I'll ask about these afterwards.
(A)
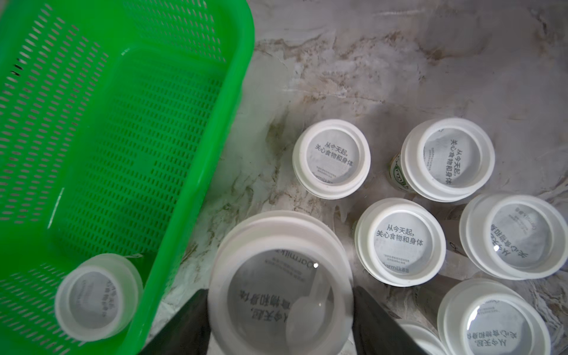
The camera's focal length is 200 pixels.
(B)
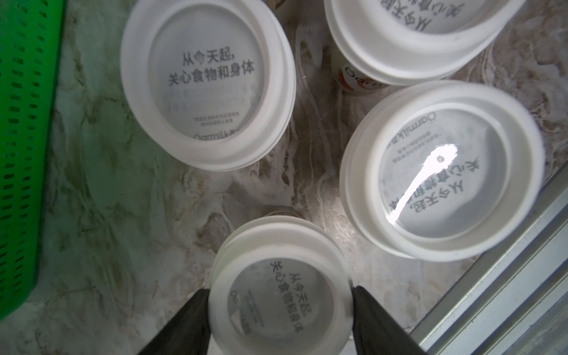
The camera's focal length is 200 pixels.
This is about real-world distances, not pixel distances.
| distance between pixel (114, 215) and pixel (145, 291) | 2.7 in |
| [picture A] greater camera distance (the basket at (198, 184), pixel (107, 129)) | pixel (107, 129) |
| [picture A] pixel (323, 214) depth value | 9.8 in |
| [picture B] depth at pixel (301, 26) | 5.6 in |
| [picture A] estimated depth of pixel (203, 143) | 6.7 in |
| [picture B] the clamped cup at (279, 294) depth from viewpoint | 3.7 in |
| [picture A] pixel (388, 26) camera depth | 10.6 in |
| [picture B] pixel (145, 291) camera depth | 7.0 in |
